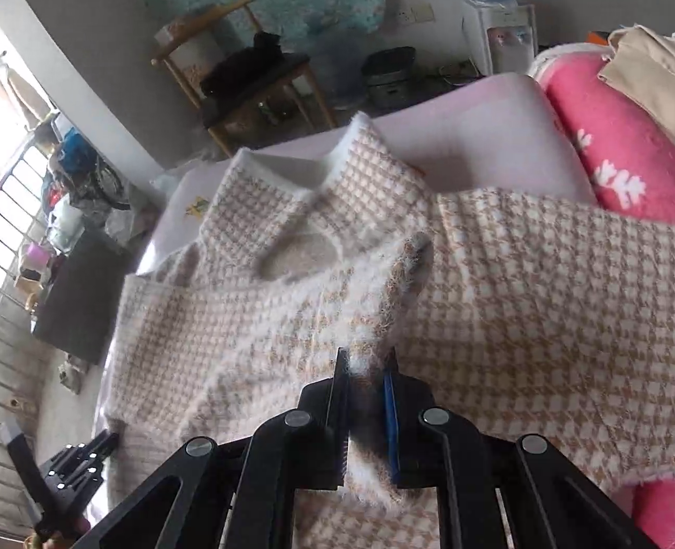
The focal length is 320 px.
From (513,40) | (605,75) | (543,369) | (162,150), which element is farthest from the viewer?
(162,150)

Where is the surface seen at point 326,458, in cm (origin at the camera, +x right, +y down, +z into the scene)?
(-0.3, 4.4, 6.8)

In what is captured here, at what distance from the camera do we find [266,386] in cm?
22.7

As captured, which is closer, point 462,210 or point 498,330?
point 498,330

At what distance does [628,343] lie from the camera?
4.75 inches

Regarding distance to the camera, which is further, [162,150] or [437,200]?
[162,150]

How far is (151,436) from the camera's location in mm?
247

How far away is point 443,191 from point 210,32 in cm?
156.3

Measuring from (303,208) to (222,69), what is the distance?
37.92 inches

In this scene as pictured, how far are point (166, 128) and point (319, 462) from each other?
1.66 metres

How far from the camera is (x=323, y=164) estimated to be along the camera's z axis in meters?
0.35

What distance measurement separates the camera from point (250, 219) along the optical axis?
31.6 cm

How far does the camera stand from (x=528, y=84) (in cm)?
27.8

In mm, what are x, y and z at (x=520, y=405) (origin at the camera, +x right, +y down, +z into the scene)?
(100, 74, 148)

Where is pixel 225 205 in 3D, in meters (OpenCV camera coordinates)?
(-0.122, -0.075, 0.330)

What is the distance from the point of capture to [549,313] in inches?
6.30

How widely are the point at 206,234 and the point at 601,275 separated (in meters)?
0.37

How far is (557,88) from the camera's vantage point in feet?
0.87

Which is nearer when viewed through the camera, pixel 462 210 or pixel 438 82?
pixel 462 210

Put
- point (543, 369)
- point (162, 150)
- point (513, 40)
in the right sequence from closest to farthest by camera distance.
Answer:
point (543, 369) → point (513, 40) → point (162, 150)

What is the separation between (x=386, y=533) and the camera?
13.6 cm

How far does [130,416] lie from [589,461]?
0.39 m

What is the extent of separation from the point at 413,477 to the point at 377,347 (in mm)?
50
